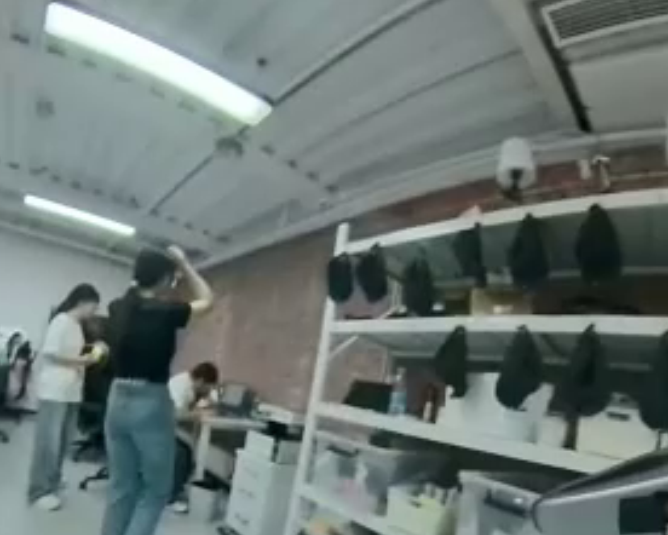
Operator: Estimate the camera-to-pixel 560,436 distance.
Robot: 1.04 meters.
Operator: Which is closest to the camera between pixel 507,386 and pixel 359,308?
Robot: Pixel 507,386.
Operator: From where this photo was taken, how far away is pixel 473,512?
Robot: 1.00 meters.
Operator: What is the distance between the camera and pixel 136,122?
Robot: 2.64 meters.
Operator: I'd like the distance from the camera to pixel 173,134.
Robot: 2.79 meters.
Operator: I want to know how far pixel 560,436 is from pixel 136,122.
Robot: 3.21 meters.
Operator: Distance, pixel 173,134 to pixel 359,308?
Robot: 1.98 meters.
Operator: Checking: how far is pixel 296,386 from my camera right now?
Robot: 2.85 meters.
